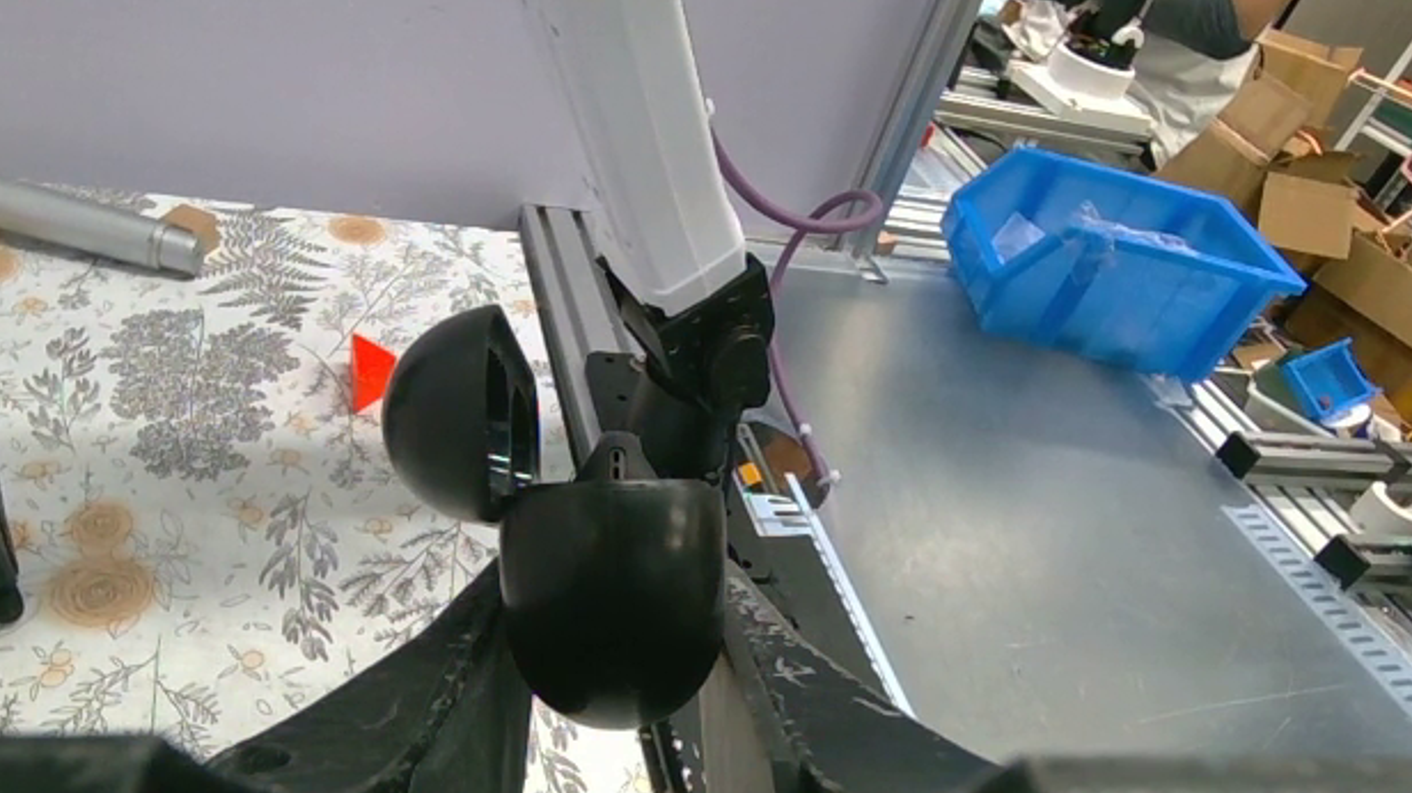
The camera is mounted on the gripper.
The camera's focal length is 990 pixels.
camera depth of the blue bin at x=1119, y=269 (millimetres)	765
the blue bin at x=1119, y=269 tip-to-tip length (millimetres)	263
